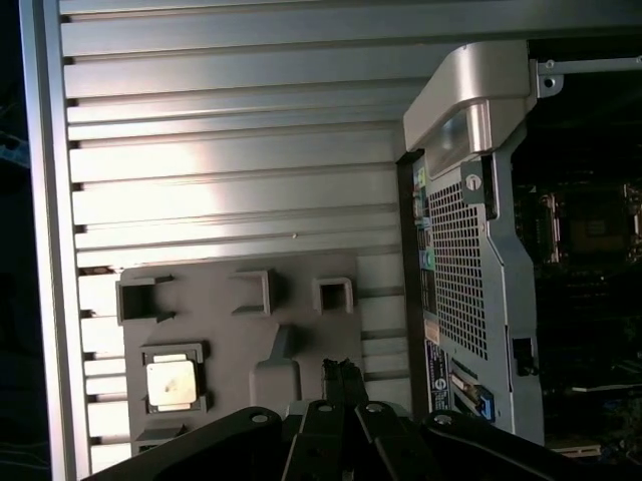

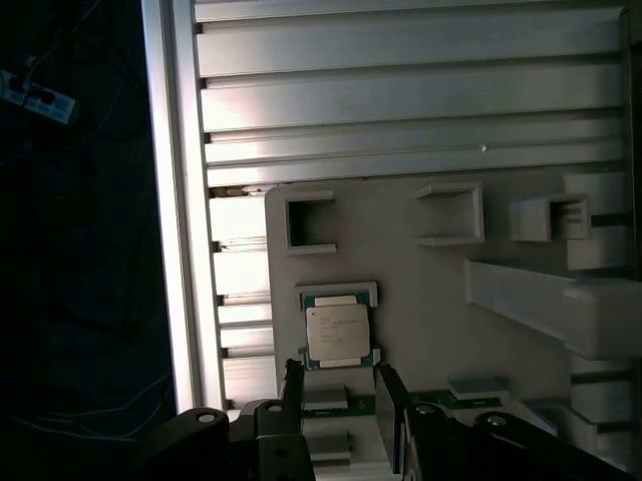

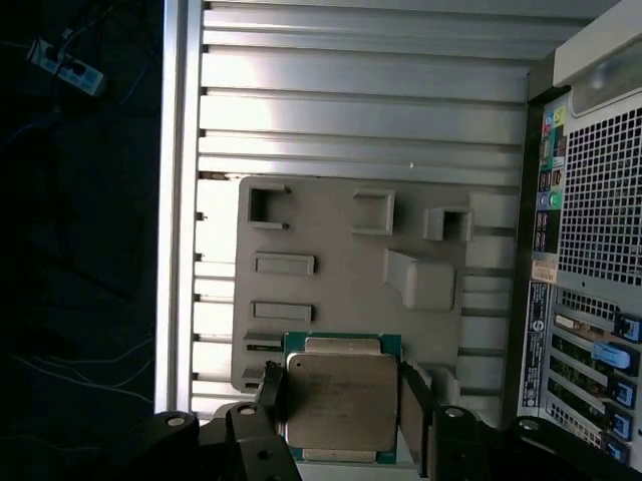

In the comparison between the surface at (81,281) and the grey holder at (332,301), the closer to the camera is the grey holder at (332,301).
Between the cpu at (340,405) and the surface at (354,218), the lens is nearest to the cpu at (340,405).
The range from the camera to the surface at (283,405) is 141 mm.
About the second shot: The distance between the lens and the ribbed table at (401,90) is 287 mm.
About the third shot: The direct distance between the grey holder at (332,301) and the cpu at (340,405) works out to 234 mm.
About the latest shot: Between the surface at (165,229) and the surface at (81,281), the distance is 1044 mm.
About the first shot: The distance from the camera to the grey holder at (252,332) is 367 mm.
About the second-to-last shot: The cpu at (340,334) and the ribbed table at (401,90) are 180 mm apart.
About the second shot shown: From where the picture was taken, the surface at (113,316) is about 1126 mm away.
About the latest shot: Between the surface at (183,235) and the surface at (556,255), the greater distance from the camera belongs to the surface at (183,235).
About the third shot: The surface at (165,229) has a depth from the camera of 383 mm.
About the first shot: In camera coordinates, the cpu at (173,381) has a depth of 351 mm.
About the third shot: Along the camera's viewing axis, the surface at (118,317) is 1237 mm out.
